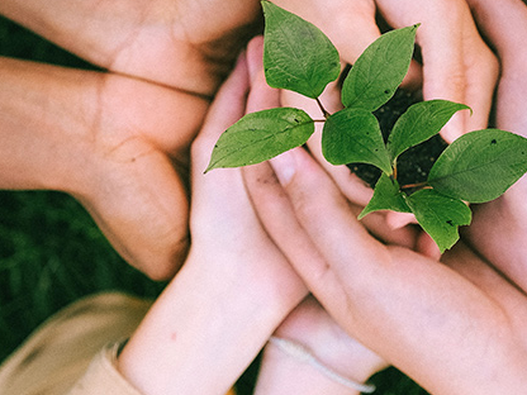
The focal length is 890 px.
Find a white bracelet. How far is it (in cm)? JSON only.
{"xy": [318, 365], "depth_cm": 52.7}
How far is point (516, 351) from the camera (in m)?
0.478
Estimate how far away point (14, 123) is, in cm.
48.3
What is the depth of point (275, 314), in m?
0.516
